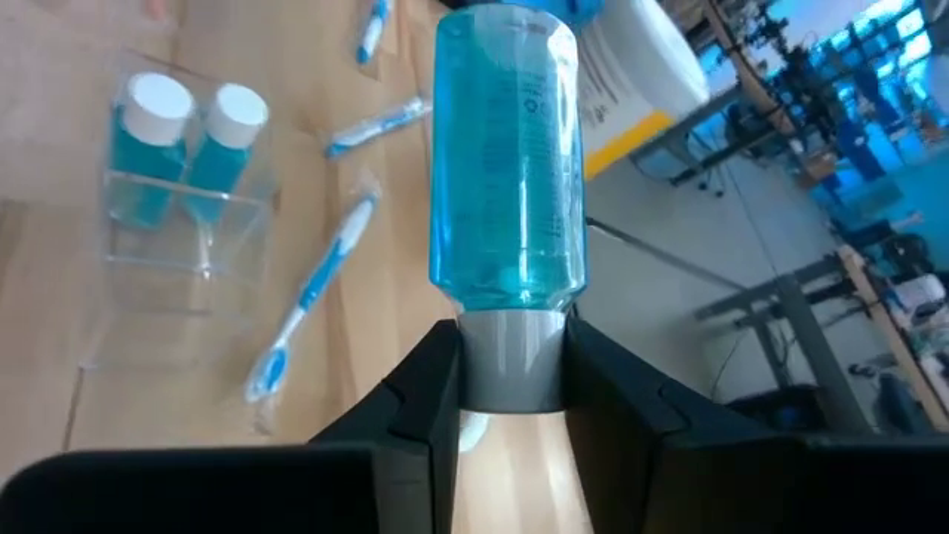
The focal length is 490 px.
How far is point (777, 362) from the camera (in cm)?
255.1
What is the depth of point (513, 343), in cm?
9.5
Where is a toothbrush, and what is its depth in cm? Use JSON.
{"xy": [269, 373], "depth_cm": 25.5}
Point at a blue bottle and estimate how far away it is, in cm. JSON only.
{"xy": [509, 245], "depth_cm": 9.7}
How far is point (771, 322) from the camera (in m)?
2.692
